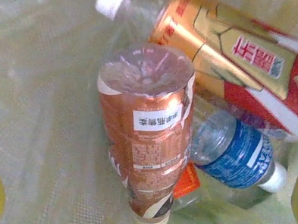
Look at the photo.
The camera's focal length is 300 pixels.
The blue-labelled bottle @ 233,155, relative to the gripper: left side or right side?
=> I'd say right.
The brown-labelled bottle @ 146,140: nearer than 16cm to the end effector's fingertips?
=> yes
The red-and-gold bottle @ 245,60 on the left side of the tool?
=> no
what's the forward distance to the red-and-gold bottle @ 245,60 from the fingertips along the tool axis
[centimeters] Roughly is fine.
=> I'd say 11cm.
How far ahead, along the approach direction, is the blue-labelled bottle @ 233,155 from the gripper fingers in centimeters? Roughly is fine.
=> Around 13cm to go.
